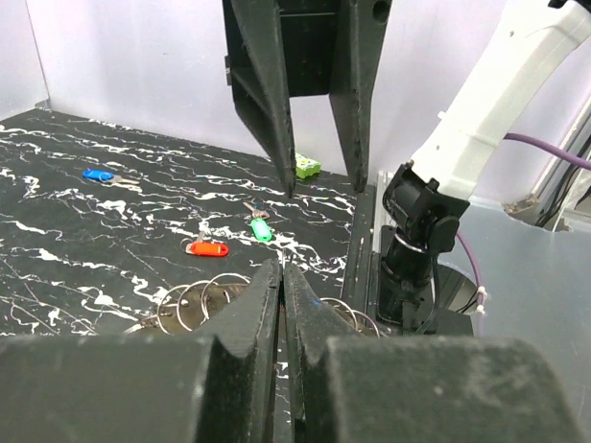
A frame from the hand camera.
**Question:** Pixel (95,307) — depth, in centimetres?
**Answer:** approximately 39.6 centimetres

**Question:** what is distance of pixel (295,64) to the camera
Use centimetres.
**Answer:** approximately 21.0 centimetres

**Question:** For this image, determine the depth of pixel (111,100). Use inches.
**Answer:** approximately 31.0 inches

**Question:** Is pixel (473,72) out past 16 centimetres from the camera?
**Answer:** yes

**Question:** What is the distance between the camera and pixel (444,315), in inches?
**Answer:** approximately 18.3 inches

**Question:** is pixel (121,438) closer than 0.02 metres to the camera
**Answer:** no

